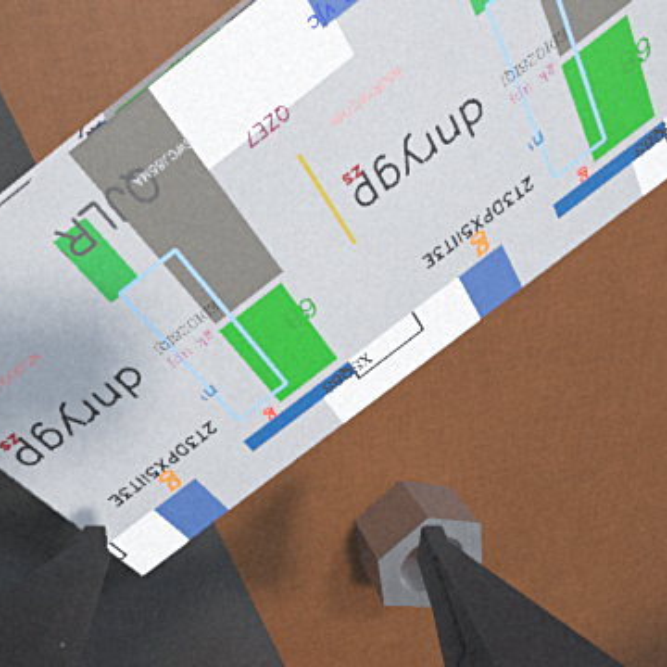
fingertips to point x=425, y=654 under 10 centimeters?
No
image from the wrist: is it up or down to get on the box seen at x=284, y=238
Up
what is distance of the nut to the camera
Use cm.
19.8 centimeters
